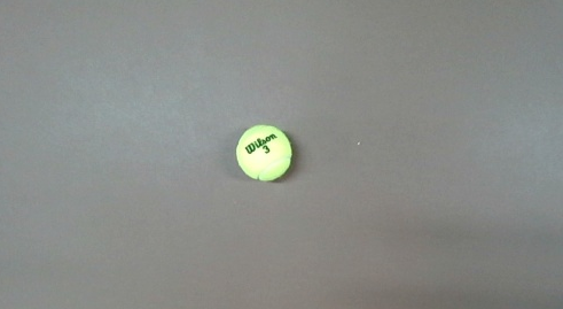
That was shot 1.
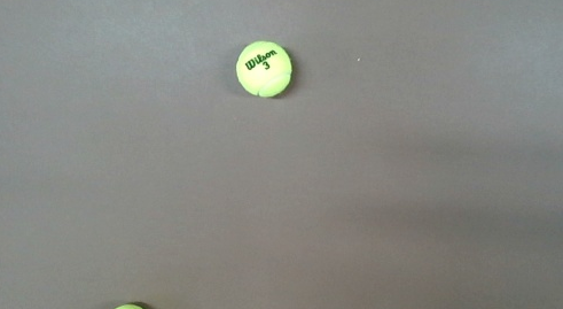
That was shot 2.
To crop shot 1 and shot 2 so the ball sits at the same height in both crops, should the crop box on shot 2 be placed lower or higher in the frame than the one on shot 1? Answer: higher
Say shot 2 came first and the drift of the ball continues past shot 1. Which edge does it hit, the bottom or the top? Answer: the bottom
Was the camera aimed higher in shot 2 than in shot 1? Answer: no
